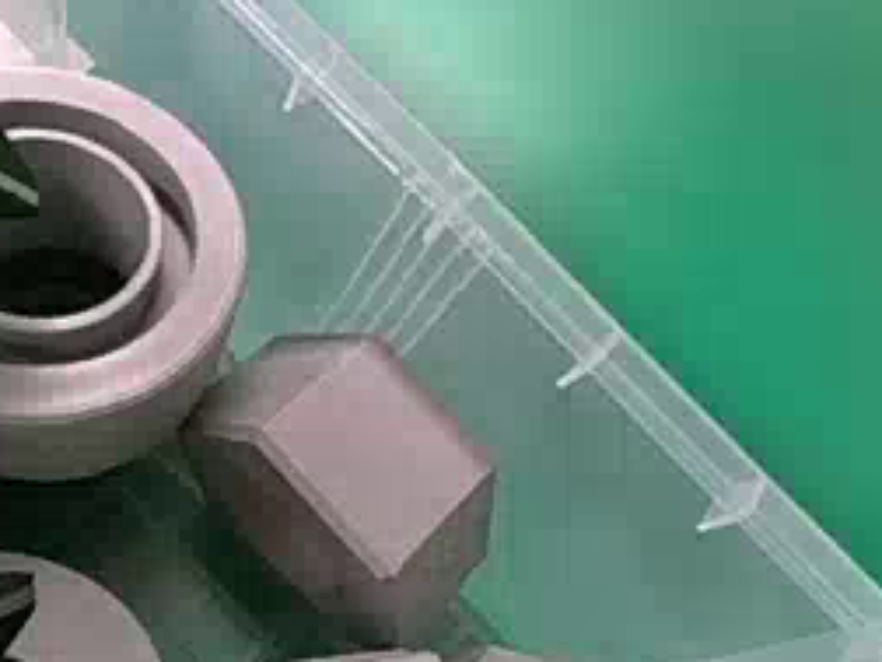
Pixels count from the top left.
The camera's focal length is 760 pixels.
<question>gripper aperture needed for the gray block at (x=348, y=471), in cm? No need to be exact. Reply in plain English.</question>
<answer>The width of the gray block at (x=348, y=471) is 9 cm.</answer>
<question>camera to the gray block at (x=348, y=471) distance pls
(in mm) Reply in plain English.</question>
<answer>Looking through the camera, the gray block at (x=348, y=471) is about 194 mm away.</answer>
